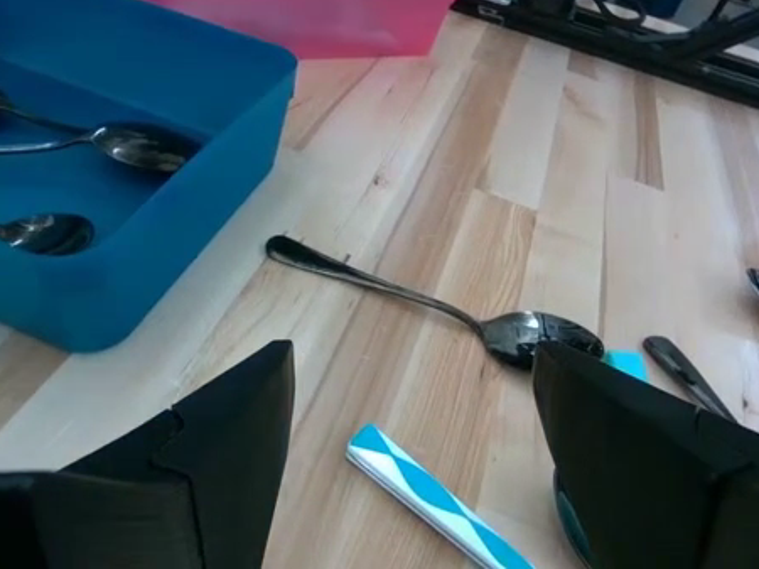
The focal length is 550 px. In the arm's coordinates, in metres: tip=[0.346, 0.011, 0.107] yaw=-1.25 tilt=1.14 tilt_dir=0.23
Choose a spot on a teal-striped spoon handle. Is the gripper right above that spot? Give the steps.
Teal-striped spoon handle: at (436, 502)
Spot straight below the gripper: (331, 556)
Offset right in the image ≈ 0.036 m
Offset up in the image ≈ 0.017 m
Image right, in the arm's axes = (cos(yaw), sin(yaw)) = (cos(-1.25), sin(-1.25)) = (0.315, -0.949)
Image up, in the arm's axes = (-sin(yaw), cos(yaw)) = (0.949, 0.315)
Move = offset right × image right + offset up × image up = 0.036 × (0.315, -0.949) + 0.017 × (0.949, 0.315) = (0.027, -0.029) m
Goal = tip + move = (0.346, 0.011) + (0.027, -0.029) = (0.373, -0.018) m
Length of the move = √(0.027² + (-0.029)²) = 0.040 m
Lined up (within 0.02 m)? 0.040 ≥ 0.02, so no
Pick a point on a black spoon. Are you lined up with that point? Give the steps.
Black spoon: at (436, 306)
Spot straight below the gripper: (331, 556)
Offset right in the image ≈ 0.047 m
Offset up in the image ≈ 0.119 m
Image right, in the arm's axes = (cos(yaw), sin(yaw)) = (cos(-1.25), sin(-1.25)) = (0.315, -0.949)
Image up, in the arm's axes = (-sin(yaw), cos(yaw)) = (0.949, 0.315)
Move = offset right × image right + offset up × image up = 0.047 × (0.315, -0.949) + 0.119 × (0.949, 0.315) = (0.128, -0.007) m
Goal = tip + move = (0.346, 0.011) + (0.128, -0.007) = (0.474, 0.004) m
Length of the move = √(0.128² + (-0.007)²) = 0.128 m
Lined up (within 0.02 m)? 0.128 ≥ 0.02, so no
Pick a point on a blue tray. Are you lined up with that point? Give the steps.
Blue tray: at (225, 147)
Spot straight below the gripper: (331, 556)
Offset right in the image ≈ -0.064 m
Offset up in the image ≈ 0.144 m
Image right, in the arm's axes = (cos(yaw), sin(yaw)) = (cos(-1.25), sin(-1.25)) = (0.315, -0.949)
Image up, in the arm's axes = (-sin(yaw), cos(yaw)) = (0.949, 0.315)
Move = offset right × image right + offset up × image up = -0.064 × (0.315, -0.949) + 0.144 × (0.949, 0.315) = (0.116, 0.106) m
Goal = tip + move = (0.346, 0.011) + (0.116, 0.106) = (0.462, 0.117) m
Length of the move = √(0.116² + 0.106²) = 0.157 m
Lined up (within 0.02 m)? 0.157 ≥ 0.02, so no
